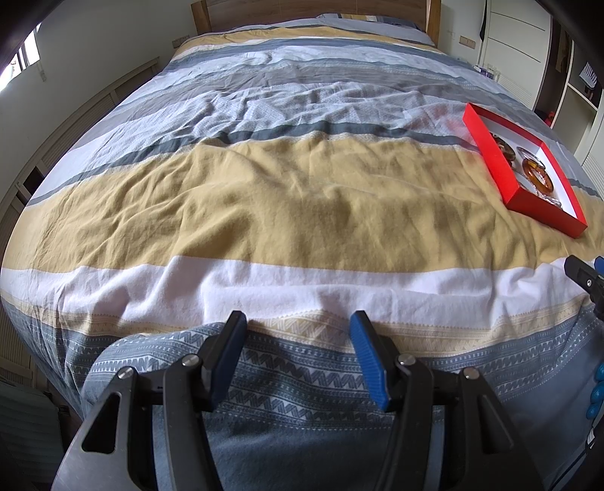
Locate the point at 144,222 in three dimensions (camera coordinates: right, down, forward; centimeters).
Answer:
(-15.2, -3.1, 19.0)

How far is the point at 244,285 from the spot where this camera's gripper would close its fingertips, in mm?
44

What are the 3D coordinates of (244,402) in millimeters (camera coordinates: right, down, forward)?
(-29, 77, 101)

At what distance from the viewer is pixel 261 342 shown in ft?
0.37

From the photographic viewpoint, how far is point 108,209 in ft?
0.69

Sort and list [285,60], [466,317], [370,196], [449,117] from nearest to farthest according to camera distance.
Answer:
[466,317] < [370,196] < [449,117] < [285,60]

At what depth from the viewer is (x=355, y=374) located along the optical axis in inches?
4.03

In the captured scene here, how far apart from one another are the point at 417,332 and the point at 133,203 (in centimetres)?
29.5

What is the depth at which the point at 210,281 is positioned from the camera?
0.15 m

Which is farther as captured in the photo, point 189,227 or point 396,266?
point 189,227

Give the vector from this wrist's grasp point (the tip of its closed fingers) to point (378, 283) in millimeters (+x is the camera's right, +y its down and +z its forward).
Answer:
(52, -16, 15)

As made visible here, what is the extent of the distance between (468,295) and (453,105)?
1.293ft

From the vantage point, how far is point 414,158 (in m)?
0.21

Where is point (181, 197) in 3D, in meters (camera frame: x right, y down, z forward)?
(-0.116, -0.056, 0.203)

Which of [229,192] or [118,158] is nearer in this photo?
[229,192]

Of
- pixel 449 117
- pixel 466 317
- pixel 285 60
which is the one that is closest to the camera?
pixel 466 317

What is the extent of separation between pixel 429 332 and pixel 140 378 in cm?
14.9

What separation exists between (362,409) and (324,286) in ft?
0.25

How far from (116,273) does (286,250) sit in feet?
0.53

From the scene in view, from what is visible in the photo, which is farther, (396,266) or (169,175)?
(169,175)

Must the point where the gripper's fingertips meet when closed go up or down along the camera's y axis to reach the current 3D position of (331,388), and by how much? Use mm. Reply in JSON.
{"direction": "down", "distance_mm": 31}

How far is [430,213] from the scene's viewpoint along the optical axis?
0.531 feet

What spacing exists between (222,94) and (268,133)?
198 millimetres

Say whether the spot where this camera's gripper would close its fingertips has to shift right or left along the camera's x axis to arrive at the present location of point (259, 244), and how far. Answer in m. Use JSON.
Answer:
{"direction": "left", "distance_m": 0.027}

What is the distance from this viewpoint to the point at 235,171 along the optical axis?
0.19 m

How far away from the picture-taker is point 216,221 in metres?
0.17

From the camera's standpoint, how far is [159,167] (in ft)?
0.78
